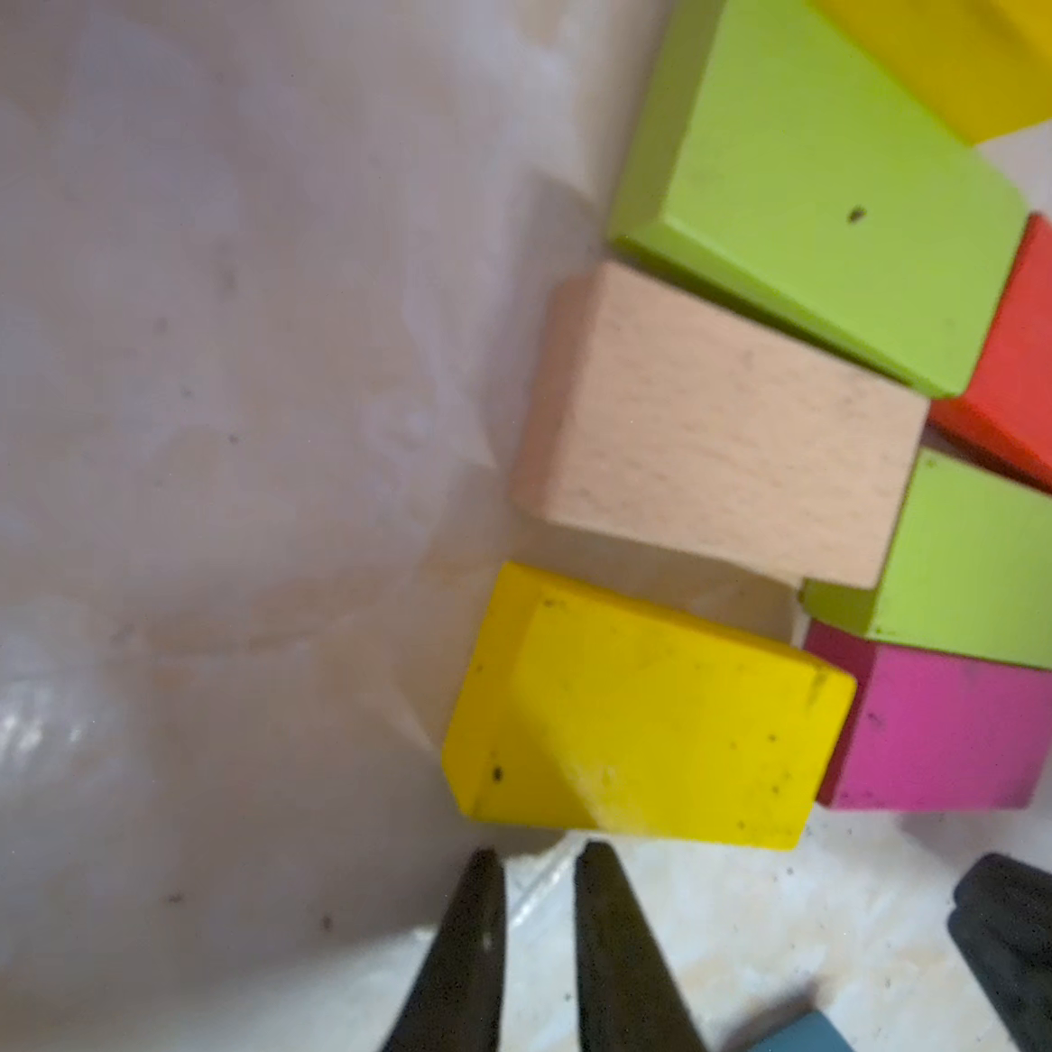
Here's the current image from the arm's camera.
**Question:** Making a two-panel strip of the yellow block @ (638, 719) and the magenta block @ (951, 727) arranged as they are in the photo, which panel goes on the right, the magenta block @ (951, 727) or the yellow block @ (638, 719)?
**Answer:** the magenta block

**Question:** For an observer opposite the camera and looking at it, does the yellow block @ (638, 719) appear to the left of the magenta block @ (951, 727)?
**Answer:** no

